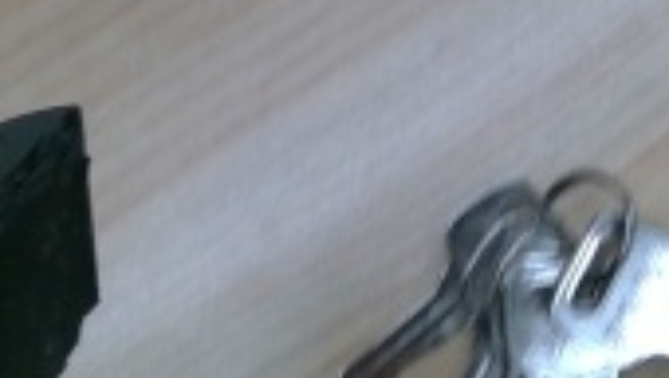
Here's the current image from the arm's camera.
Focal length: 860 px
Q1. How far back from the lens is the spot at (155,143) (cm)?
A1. 17.6 centimeters

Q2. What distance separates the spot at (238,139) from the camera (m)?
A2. 0.173 meters

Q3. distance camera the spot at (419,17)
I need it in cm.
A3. 17.1 centimeters

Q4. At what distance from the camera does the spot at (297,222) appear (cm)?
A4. 16.9 centimeters

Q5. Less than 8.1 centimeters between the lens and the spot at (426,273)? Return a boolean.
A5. false

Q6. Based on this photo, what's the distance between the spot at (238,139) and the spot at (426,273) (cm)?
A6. 4.6 centimeters

